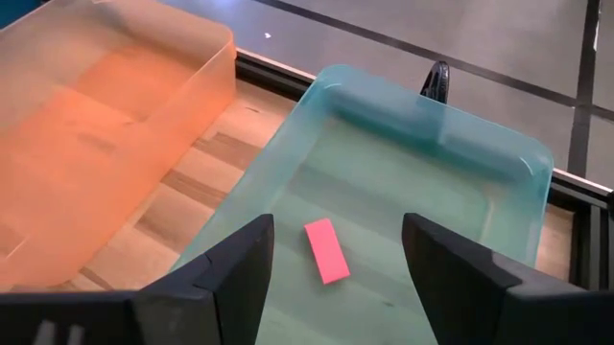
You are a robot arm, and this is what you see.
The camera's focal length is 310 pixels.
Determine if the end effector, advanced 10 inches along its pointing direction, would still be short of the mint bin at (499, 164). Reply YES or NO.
NO
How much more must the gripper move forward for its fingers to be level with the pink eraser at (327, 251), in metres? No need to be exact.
0.11 metres
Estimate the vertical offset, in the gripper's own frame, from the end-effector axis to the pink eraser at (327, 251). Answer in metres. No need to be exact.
Down 0.09 metres
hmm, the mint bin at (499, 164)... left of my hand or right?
Right
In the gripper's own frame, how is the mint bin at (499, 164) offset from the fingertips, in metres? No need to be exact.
Right 0.15 metres, then down 0.03 metres, then forward 0.15 metres
